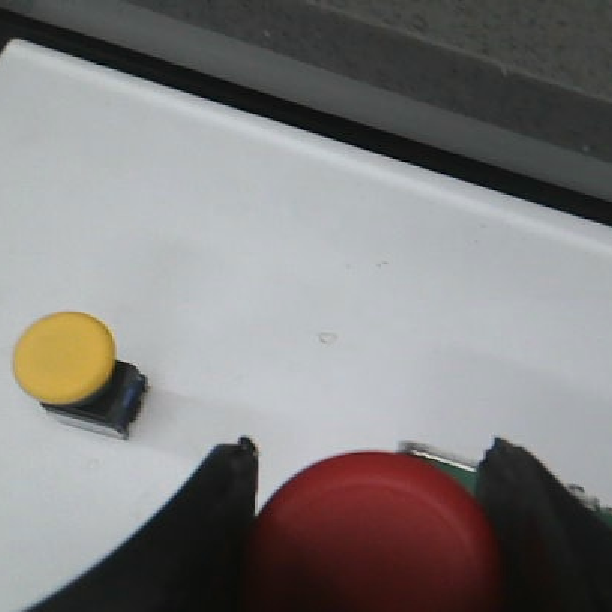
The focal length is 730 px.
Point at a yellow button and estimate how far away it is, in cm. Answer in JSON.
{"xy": [63, 360], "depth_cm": 28.5}
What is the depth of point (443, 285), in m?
0.397
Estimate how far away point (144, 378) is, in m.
0.349
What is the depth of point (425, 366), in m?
0.379
